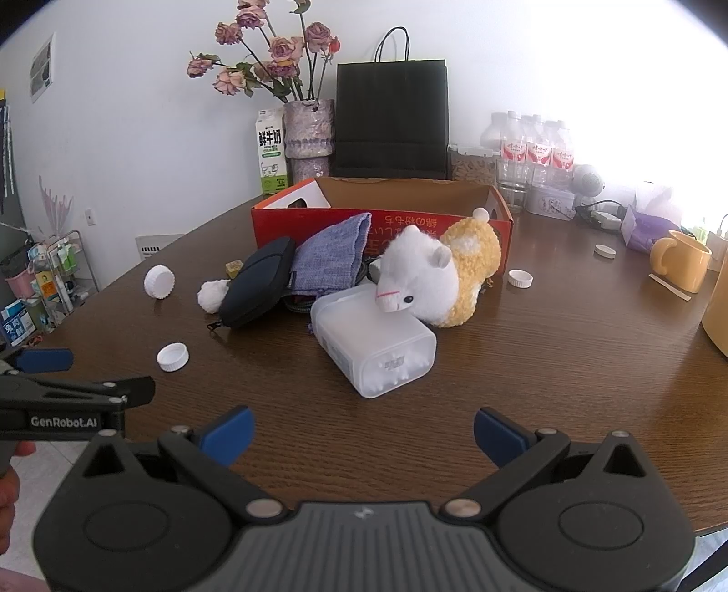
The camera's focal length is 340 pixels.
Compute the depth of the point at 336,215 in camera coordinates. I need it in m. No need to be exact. 0.39 m.
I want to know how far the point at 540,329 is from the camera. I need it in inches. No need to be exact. About 12 in from the camera.
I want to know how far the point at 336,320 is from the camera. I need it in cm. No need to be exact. The camera is 26 cm from the point at 336,320.
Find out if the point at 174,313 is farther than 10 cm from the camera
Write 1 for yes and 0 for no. 1
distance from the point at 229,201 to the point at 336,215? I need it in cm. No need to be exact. Around 79 cm, point to point.
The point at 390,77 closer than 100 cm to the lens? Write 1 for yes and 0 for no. 1
